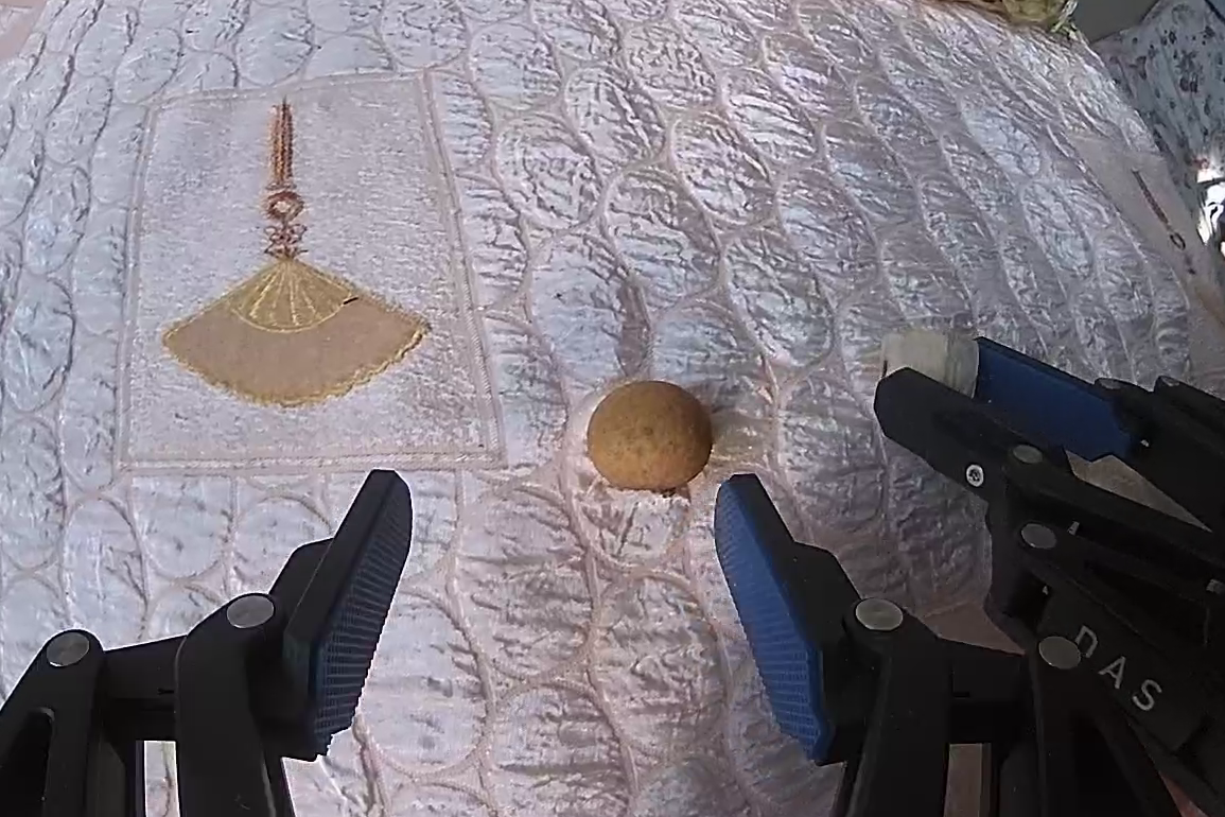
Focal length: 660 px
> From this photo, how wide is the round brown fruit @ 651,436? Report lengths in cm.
Probably around 2.9 centimeters.
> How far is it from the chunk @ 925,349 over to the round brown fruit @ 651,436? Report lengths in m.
Estimated: 0.078 meters.
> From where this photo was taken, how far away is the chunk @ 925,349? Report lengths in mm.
That's 151 millimeters.
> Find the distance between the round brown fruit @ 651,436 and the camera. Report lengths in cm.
It's 13.9 centimeters away.
